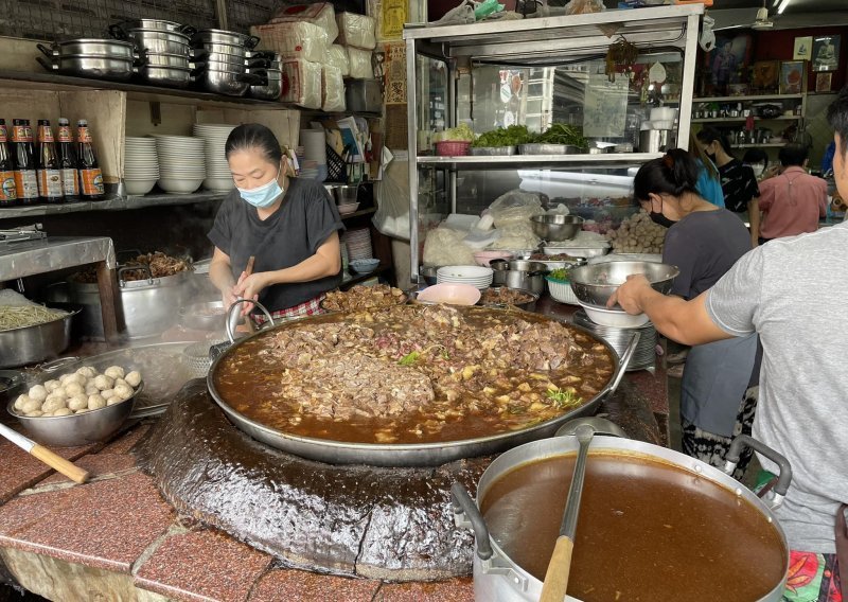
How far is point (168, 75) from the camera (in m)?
3.506
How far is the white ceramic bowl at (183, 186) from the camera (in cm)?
403.9
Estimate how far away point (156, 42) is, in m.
3.436
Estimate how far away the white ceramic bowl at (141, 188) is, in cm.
371.3
